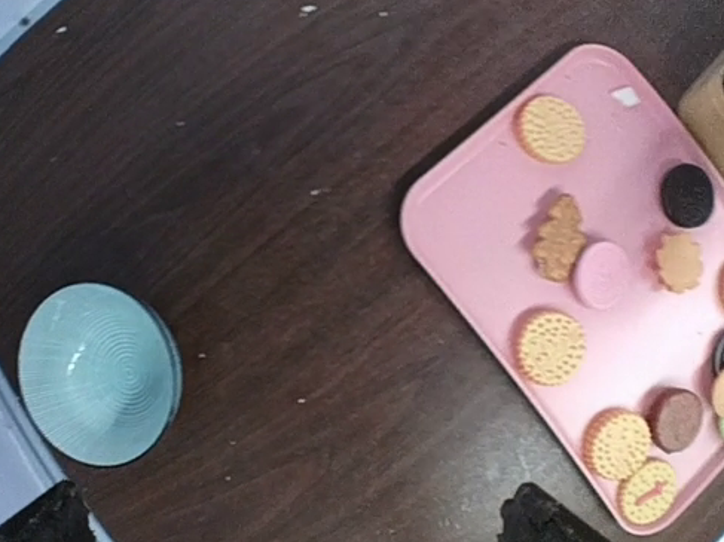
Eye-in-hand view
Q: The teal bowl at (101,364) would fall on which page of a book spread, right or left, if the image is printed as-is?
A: left
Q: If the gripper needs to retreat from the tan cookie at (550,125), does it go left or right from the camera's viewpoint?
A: left
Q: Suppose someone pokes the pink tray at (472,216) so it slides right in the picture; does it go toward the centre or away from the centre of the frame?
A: away from the centre
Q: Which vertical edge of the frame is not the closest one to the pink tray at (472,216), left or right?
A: left
